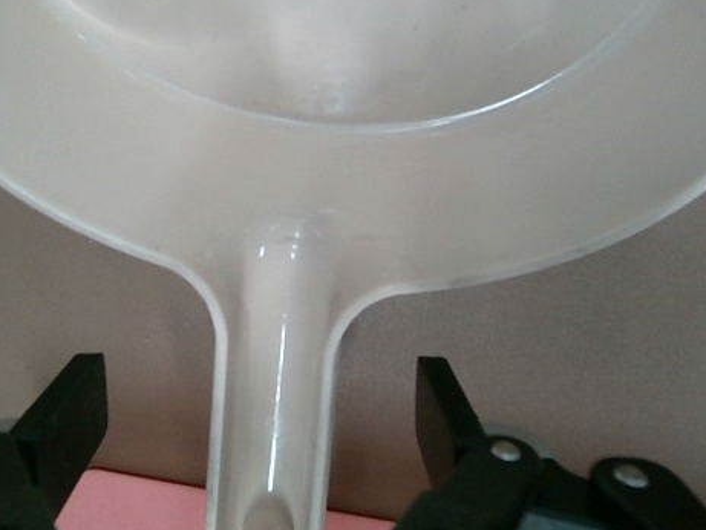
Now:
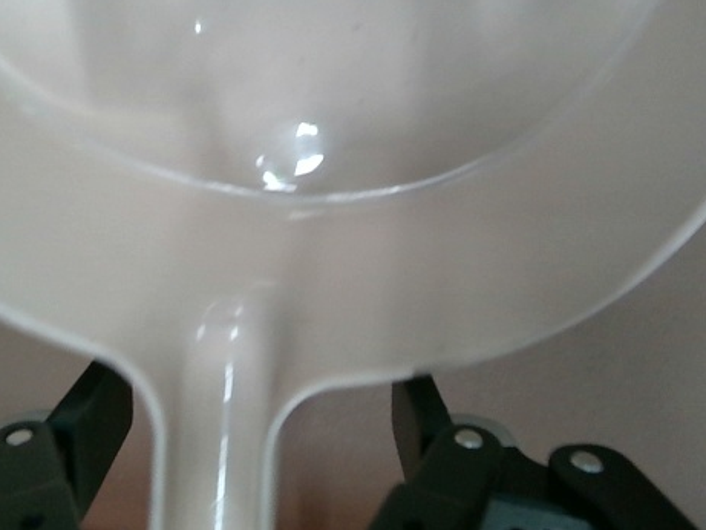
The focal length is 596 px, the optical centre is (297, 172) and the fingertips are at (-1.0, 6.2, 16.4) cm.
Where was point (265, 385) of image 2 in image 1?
[324, 297]
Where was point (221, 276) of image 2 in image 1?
[276, 198]
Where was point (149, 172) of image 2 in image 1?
[201, 101]
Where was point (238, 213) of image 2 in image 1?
[290, 141]
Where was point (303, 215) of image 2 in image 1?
[354, 143]
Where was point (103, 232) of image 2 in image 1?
[160, 154]
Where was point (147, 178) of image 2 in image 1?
[199, 107]
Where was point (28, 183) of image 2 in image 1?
[86, 104]
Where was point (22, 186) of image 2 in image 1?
[81, 107]
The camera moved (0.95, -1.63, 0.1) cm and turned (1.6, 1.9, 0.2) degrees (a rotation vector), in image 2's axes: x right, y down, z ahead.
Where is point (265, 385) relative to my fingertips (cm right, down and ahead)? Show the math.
In image 1: (324, 297)
Lens distortion: small
Corrected for the turn = (324, 297) rotated by (-1.6, -1.9, -0.2) degrees = (305, 314)
Shift in y = 314 - 385 = -71 px
Pixels from centre = 314 - 172 = 142 px
Depth = (focal length * move down - pixels from centre * move ahead) / shift = (596 * (-1.63) - 142 * 0.1) / (-71) = (-971.48 - 14.2) / (-71) = -985.68 / (-71) = 13.9 cm
Right of the camera = (x - centre x) * depth / focal length = (265 - 297) * 13.9 / 596 = -0.7 cm
Down from the camera = (y - centre y) * depth / focal length = (385 - 172) * 13.9 / 596 = 5.0 cm
Offset = (right, down, depth) - fingertips = (-0.7, 5.0, 13.9) - (-1.0, 6.2, 16.4) = (0.3, -1.2, -2.5) cm
Would the fingertips close on that exact spot? maybe
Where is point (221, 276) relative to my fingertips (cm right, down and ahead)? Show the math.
In image 1: (276, 198)
Lens distortion: small
Corrected for the turn = (276, 198) rotated by (-1.6, -1.9, -0.2) degrees = (256, 215)
Shift in y = 215 - 276 = -61 px
Pixels from centre = 215 - 172 = 43 px
Depth = (focal length * move down - pixels from centre * move ahead) / shift = (596 * (-1.63) - 43 * 0.1) / (-61) = (-971.48 - 4.3) / (-61) = -975.78 / (-61) = 16.0 cm
Right of the camera = (x - centre x) * depth / focal length = (221 - 297) * 16.0 / 596 = -2.0 cm
Down from the camera = (y - centre y) * depth / focal length = (276 - 172) * 16.0 / 596 = 2.8 cm
Offset = (right, down, depth) - fingertips = (-2.0, 2.8, 16.0) - (-1.0, 6.2, 16.4) = (-1.0, -3.4, -0.4) cm
Would the fingertips close on that exact spot? no
